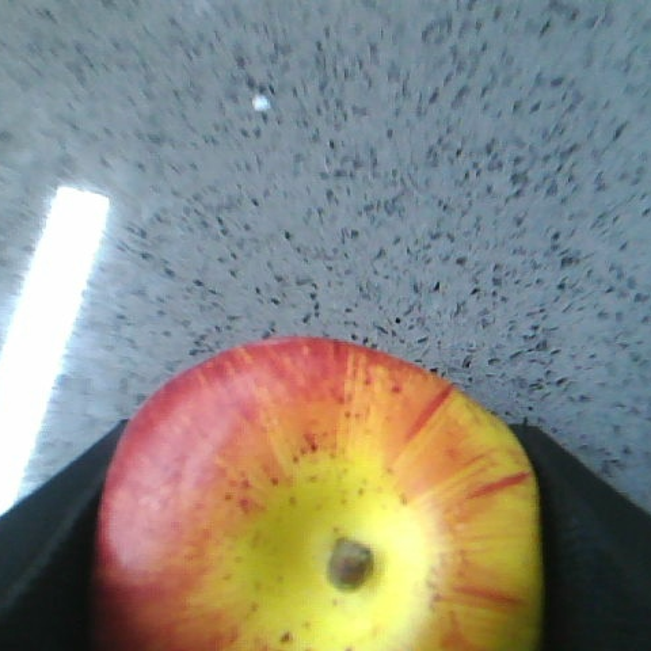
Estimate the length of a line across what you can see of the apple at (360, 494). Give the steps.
True span ≈ 6.4 cm
Edges: (103, 494), (537, 494)
Span in the image = 537 - 103 = 434 px
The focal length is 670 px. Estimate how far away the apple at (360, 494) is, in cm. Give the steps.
Depth = focal length * true span / span in the image = 670 * 6.4 / 434 = 9.9 cm
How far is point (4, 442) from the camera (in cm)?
16.8
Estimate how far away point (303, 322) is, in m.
0.171
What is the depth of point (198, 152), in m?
0.183
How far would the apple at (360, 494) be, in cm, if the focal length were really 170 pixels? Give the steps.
Depth = focal length * true span / span in the image = 170 * 6.4 / 434 = 2.5 cm
